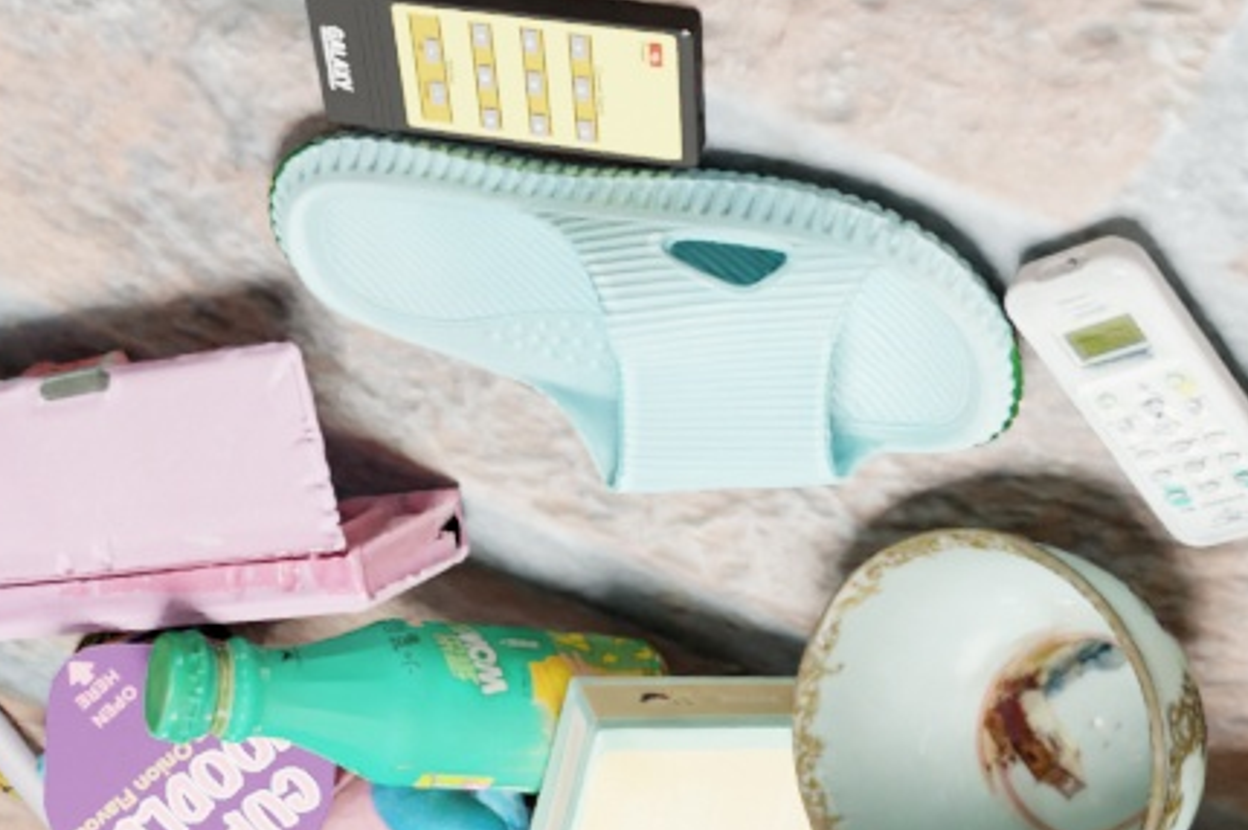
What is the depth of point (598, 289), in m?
0.891
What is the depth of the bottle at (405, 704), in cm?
107.8
